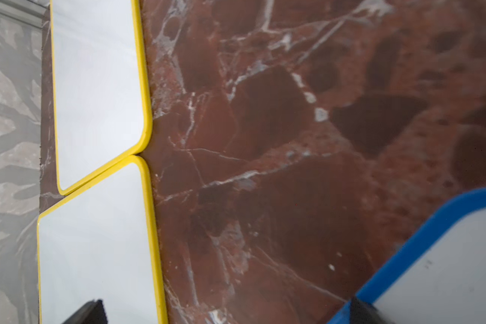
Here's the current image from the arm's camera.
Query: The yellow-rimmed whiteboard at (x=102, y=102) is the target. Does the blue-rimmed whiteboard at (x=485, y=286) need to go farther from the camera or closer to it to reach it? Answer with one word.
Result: Farther
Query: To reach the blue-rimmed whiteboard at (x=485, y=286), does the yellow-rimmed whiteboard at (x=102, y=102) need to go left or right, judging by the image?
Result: Right
